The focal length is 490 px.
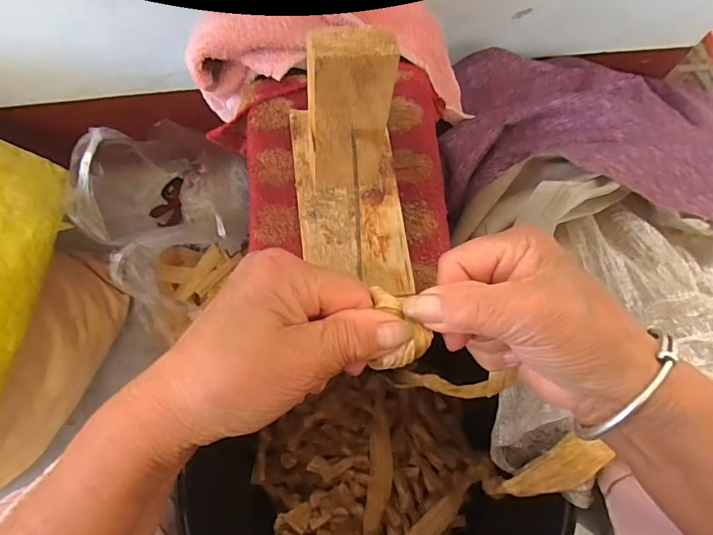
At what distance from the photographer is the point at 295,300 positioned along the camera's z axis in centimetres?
20.9

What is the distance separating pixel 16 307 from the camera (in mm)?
543

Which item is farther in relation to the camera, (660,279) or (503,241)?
(660,279)

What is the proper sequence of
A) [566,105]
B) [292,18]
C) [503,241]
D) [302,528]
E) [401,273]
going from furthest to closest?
[302,528]
[566,105]
[292,18]
[401,273]
[503,241]

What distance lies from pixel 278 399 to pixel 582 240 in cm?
29.6

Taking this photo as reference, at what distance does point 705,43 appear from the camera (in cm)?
73.9

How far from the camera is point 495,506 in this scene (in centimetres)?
55.7

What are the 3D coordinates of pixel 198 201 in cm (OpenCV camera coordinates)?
(-24.5, -10.2, 75.7)

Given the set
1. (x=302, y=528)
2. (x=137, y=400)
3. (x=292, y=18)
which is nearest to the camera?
(x=137, y=400)

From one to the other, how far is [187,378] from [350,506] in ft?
1.348

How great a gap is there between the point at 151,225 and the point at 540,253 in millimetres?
751

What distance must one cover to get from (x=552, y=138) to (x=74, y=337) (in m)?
0.641

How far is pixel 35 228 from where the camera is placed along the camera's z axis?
1.927ft

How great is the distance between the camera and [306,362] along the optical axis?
0.655 ft

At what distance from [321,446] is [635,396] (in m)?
0.427

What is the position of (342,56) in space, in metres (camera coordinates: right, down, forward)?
(-0.007, -0.101, 0.233)

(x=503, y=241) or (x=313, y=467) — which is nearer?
(x=503, y=241)

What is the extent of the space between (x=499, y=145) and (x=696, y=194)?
0.564ft

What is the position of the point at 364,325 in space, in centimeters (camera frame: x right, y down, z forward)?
(0.3, 2.5, 21.2)

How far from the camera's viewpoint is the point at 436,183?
36.9 cm

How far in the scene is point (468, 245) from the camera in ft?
0.778

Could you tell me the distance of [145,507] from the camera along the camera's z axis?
21.2cm

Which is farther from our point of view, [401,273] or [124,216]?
[124,216]
